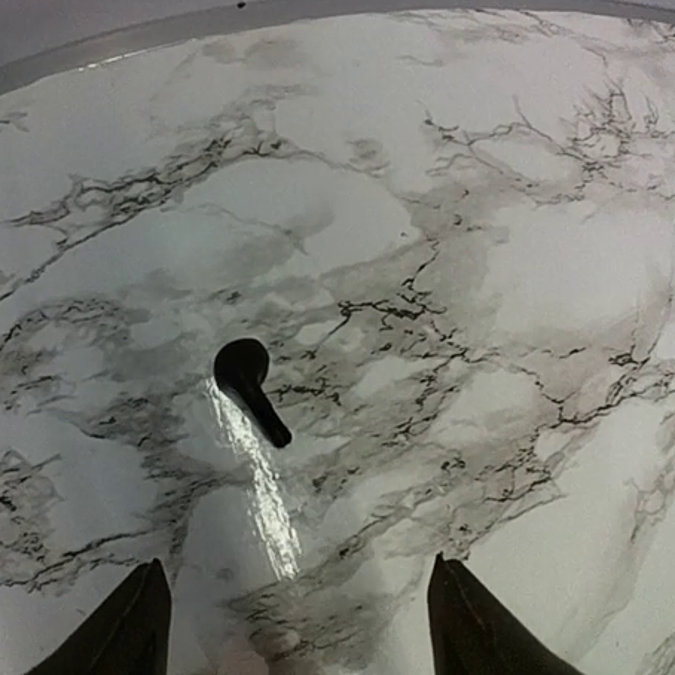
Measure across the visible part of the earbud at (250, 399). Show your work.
Real size ≈ 2.8 cm
Edge pixels: (234, 340), (260, 433)
Apparent size = √((260 − 234)² + (433 − 340)²) = 97 px
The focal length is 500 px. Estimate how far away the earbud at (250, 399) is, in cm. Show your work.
Distance = focal length × real size ÷ apparent size = 500 × 2.8 ÷ 97 = 14.4 cm
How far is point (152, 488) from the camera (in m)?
0.136
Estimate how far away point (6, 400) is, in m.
0.136
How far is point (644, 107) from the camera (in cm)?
22.4
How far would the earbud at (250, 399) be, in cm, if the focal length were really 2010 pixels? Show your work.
Distance = focal length × real size ÷ apparent size = 2010 × 2.8 ÷ 97 = 58.0 cm
